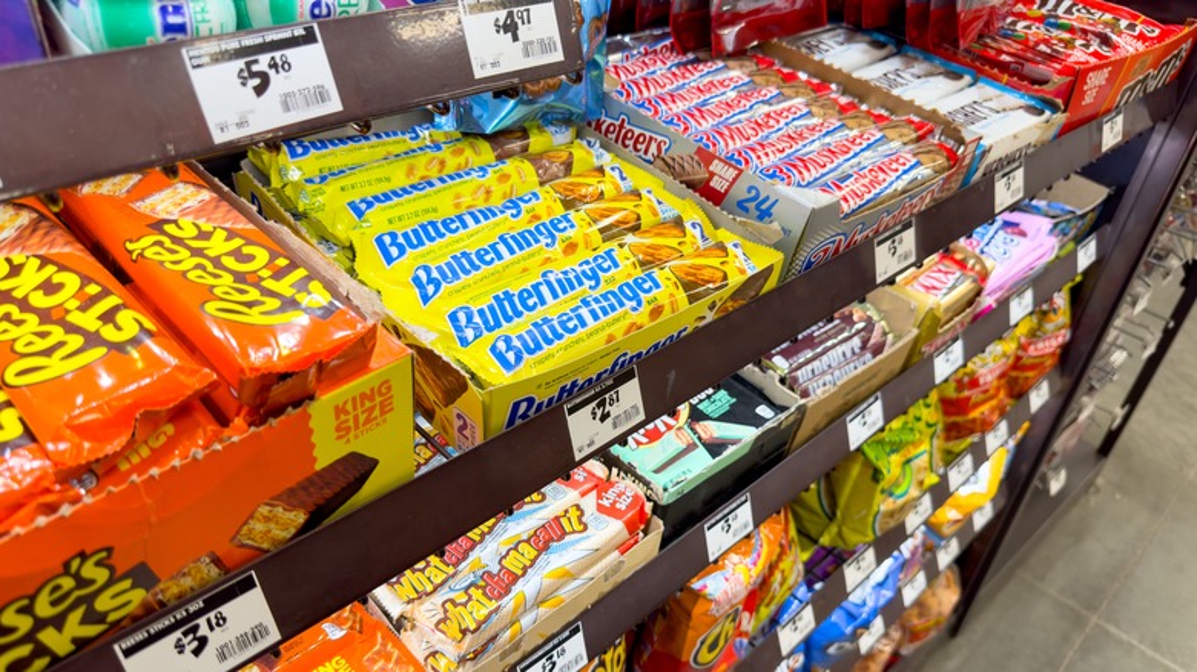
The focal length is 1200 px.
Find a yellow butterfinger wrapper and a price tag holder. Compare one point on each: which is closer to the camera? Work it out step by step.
Yellow butterfinger wrapper: pixel (517, 253), depth ≈ 75.0 cm
Price tag holder: pixel (261, 82), depth ≈ 52.3 cm
Compare the depths: 52.3 < 75.0
Closer: price tag holder
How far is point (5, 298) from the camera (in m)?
0.553
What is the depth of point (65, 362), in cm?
52.6
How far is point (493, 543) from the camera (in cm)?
78.7
